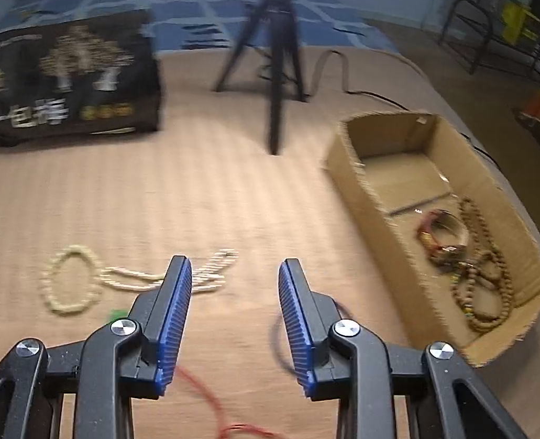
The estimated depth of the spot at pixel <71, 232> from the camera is 0.256 metres.
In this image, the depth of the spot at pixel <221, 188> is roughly 0.315 metres.
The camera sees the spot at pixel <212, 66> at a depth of 0.438 metres.
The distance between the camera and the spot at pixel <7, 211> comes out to 0.249 metres.
